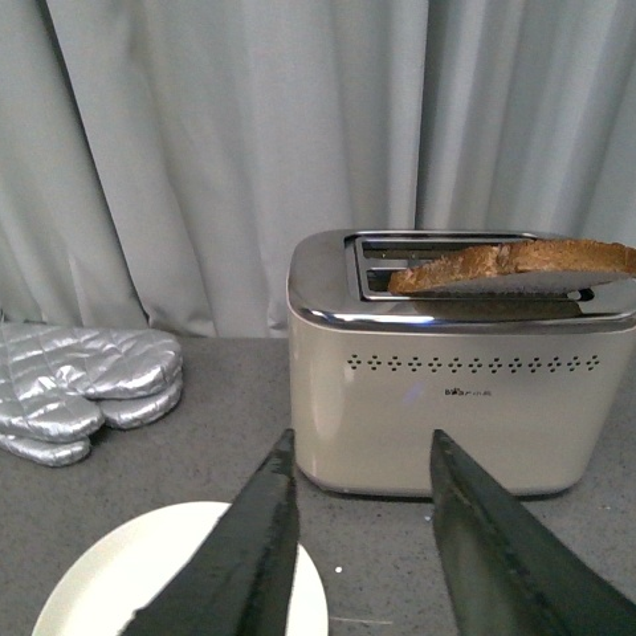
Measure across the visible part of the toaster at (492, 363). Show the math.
Real size ≈ 23.5 cm
Edges: (289, 363), (627, 363)
Size in pixels = 627 − 289 = 338 px
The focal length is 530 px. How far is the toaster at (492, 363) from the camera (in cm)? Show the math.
Depth = focal length × real size ÷ size in pixels = 530 × 23.5 ÷ 338 = 36.8 cm
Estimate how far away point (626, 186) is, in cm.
57.7
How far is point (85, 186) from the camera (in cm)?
53.8
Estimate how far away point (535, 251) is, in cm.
26.1
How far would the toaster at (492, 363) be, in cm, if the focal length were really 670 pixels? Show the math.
Depth = focal length × real size ÷ size in pixels = 670 × 23.5 ÷ 338 = 46.6 cm
